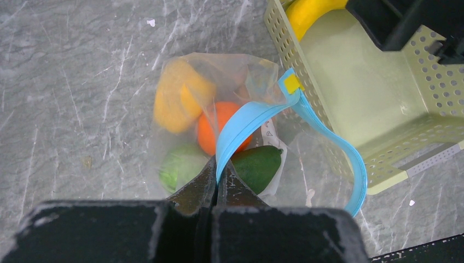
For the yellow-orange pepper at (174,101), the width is 84 millimetres.
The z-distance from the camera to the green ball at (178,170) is 291 millimetres.
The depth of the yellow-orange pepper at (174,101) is 289 millimetres.
